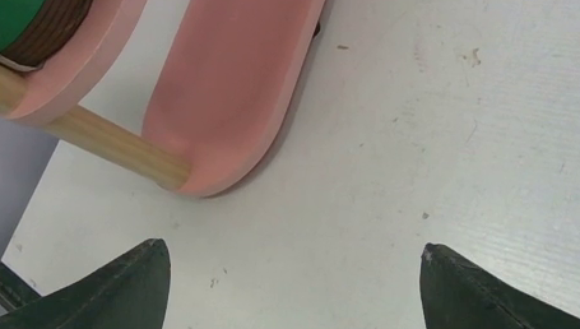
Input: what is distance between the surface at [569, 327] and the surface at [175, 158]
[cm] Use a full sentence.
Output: The direct distance between the surface at [569, 327] and the surface at [175, 158] works out to 44.7 cm.
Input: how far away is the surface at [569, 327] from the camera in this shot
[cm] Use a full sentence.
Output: The surface at [569, 327] appears at a camera distance of 8.6 cm.
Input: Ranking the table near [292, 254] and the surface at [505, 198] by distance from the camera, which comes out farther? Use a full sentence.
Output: Measured from the camera, the farther of the table near [292, 254] and the surface at [505, 198] is the table near [292, 254].
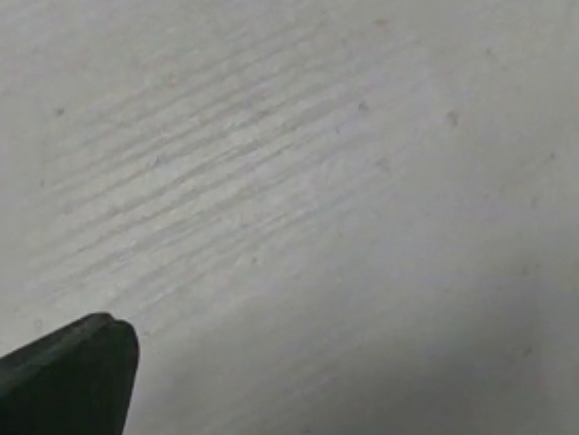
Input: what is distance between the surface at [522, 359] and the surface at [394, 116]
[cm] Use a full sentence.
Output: The direct distance between the surface at [522, 359] and the surface at [394, 116] works out to 6.4 cm.
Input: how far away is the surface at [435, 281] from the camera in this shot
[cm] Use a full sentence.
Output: The surface at [435, 281] appears at a camera distance of 20.5 cm.
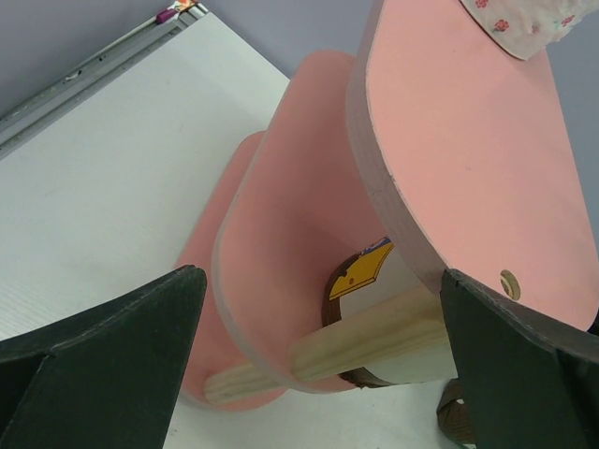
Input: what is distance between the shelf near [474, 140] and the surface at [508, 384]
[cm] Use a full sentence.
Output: The direct distance between the shelf near [474, 140] and the surface at [508, 384] works out to 14.3 cm.
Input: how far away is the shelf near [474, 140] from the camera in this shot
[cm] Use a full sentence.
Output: The shelf near [474, 140] appears at a camera distance of 19.8 cm.
